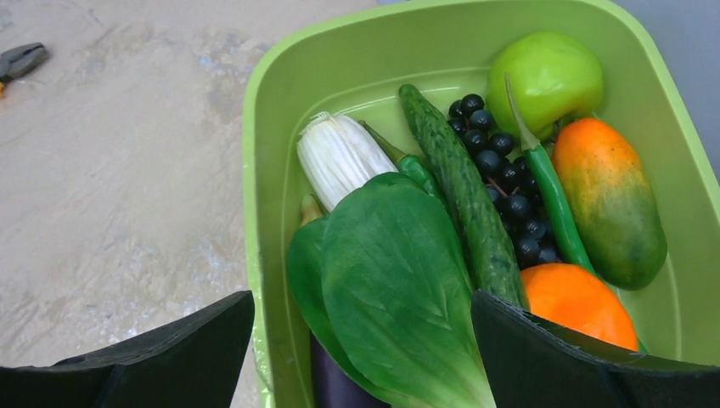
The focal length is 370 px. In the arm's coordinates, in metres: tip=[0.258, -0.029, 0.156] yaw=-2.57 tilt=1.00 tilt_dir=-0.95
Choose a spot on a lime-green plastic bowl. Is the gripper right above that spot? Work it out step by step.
Lime-green plastic bowl: pixel (426, 42)
Where the gripper would land: (367, 301)
Offset right in the image ~ 0.043 m
Offset up in the image ~ 0.190 m
Image right, in the arm's axes = (cos(yaw), sin(yaw)) = (cos(-2.57), sin(-2.57)) = (-0.841, -0.541)
Image up, in the arm's axes = (-sin(yaw), cos(yaw)) = (0.541, -0.841)
Move = offset right * image right + offset up * image up = 0.043 * (-0.841, -0.541) + 0.190 * (0.541, -0.841) = (0.067, -0.183) m
New position = tip + move = (0.258, -0.029) + (0.067, -0.183) = (0.325, -0.212) m
Length of the move = sqrt(0.067**2 + (-0.183)**2) = 0.195 m
Lined up (within 0.02 m)? 0.195 >= 0.02, so no
